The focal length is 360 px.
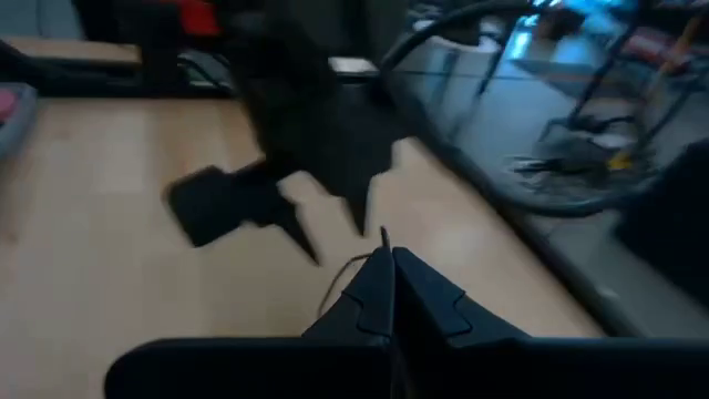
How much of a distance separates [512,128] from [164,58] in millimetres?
2545

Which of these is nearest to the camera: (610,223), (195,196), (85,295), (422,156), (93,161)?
(195,196)

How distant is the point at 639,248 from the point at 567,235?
0.329 meters

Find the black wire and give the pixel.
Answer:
(335,279)

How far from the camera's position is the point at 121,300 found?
0.899 feet

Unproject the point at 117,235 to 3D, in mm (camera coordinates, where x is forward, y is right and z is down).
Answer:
(317, -213, 31)

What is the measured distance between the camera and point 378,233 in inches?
15.34

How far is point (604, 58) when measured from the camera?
3088 millimetres

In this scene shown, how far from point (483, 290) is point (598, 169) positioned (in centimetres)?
240.2

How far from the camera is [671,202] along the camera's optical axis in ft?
5.185

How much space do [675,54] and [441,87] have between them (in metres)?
1.693

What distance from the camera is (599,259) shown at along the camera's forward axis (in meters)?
1.657

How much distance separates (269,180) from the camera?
234 mm

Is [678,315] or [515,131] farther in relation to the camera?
[515,131]

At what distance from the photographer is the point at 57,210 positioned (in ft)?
1.059

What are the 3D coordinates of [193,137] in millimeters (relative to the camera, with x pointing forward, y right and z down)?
(445, -204, -77)

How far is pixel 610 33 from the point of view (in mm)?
2994

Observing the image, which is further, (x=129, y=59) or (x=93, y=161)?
(x=129, y=59)
